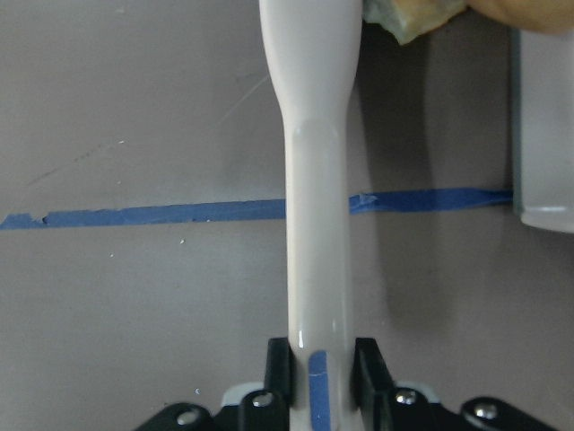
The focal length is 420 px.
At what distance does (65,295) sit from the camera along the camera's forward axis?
263 mm

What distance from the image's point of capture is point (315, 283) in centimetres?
14.0

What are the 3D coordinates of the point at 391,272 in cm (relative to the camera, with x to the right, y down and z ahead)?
(4.8, 2.6, 19.4)

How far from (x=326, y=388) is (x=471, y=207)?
10.1 cm

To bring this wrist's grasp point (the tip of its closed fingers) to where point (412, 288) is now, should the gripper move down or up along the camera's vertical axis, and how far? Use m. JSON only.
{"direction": "up", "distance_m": 0.025}

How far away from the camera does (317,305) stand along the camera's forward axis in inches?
5.46

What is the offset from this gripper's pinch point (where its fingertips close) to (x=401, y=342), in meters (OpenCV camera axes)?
(0.040, 0.001, 0.034)

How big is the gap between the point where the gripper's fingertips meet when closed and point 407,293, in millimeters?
57

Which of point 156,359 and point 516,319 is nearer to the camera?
point 516,319

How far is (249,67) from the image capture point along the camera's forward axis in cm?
21.3

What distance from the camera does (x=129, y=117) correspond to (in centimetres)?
24.0

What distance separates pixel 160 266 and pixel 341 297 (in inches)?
5.22

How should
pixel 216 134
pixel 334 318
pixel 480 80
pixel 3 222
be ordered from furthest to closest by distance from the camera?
pixel 3 222 → pixel 216 134 → pixel 480 80 → pixel 334 318

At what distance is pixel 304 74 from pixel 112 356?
0.673 ft

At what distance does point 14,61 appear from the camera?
0.269 metres

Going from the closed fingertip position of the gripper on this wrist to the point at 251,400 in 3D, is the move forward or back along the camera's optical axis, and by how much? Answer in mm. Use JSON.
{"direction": "back", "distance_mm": 48}

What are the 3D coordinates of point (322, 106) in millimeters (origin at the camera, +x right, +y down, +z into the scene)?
(12, -39, 146)

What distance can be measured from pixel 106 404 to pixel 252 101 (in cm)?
20.3

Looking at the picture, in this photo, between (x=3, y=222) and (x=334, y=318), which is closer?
(x=334, y=318)

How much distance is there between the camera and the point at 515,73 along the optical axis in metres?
0.172

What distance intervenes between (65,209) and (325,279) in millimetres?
195

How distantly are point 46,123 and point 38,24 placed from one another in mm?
62

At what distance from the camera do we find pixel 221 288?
8.85 inches

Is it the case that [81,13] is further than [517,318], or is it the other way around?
[81,13]

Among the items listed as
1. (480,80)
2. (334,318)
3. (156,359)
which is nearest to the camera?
(334,318)

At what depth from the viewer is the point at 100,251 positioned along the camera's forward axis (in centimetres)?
25.2

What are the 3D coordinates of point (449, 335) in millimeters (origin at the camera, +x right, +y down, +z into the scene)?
(72, 53, 187)
